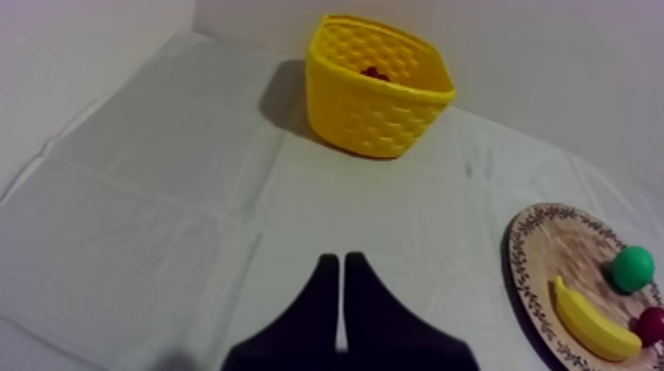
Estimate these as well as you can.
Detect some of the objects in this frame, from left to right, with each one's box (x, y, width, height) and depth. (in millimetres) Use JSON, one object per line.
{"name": "yellow plastic basket", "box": [306, 15, 150, 143], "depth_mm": 411}
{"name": "brown patterned plate", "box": [507, 204, 157, 167], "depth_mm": 449}
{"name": "yellow banana", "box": [554, 275, 87, 86], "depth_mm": 311}
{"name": "green ball", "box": [610, 246, 45, 47], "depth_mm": 391}

